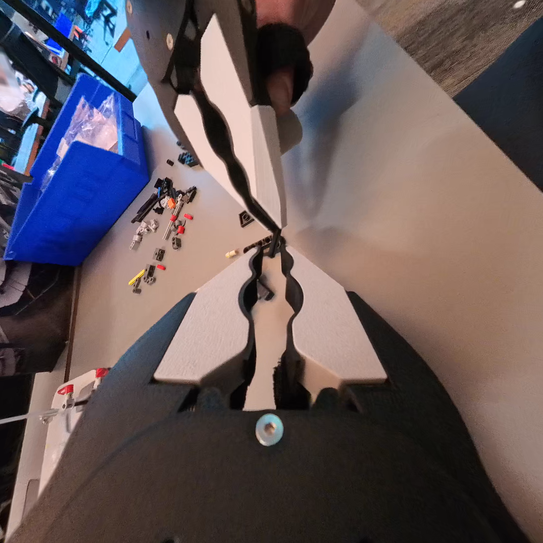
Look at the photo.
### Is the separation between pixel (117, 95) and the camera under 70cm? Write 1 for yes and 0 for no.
1

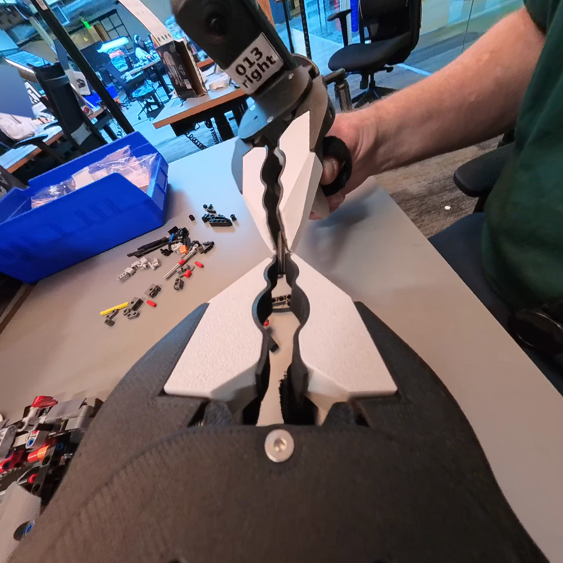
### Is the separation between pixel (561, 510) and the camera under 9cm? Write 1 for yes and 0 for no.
0

